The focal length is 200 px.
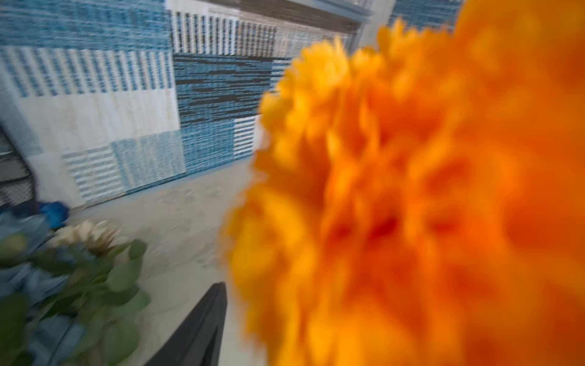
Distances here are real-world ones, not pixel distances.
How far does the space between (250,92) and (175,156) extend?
0.24m

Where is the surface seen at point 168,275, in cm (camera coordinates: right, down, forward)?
(-18.0, 14.7, 32.8)

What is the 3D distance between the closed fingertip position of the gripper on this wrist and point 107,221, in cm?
42.6

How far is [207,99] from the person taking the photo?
0.47m

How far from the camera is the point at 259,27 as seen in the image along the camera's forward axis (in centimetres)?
46.5

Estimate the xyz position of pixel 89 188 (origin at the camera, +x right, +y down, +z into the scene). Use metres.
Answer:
(-0.374, 0.021, 0.399)

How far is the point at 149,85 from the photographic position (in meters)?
0.39

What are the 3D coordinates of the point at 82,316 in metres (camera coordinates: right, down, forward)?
(-0.223, 0.147, 0.230)

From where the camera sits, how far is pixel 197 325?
0.07 metres

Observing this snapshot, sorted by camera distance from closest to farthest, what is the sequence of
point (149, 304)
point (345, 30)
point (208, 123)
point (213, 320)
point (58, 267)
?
point (213, 320), point (58, 267), point (149, 304), point (208, 123), point (345, 30)

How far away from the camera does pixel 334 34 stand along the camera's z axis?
632mm

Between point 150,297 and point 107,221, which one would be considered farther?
point 107,221

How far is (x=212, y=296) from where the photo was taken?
8.4 centimetres

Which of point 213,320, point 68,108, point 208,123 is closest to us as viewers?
point 213,320

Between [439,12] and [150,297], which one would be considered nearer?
[150,297]

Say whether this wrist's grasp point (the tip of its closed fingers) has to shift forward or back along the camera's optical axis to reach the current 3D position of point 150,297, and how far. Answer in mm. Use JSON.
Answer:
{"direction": "forward", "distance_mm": 205}

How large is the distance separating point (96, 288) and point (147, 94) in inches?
12.24

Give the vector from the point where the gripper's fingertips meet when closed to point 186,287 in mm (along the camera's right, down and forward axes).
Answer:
(-147, 110, 225)

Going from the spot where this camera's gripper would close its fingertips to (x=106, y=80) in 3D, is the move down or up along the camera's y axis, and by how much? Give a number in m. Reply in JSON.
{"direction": "up", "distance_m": 0.201}

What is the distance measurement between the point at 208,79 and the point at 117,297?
1.303ft

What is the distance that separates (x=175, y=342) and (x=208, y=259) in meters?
0.32

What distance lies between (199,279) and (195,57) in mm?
389

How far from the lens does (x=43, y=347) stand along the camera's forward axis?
0.20 metres

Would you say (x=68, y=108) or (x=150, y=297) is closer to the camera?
(x=150, y=297)

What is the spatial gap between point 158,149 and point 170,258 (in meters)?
0.23

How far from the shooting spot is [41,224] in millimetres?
230

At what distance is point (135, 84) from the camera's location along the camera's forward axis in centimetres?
37.0
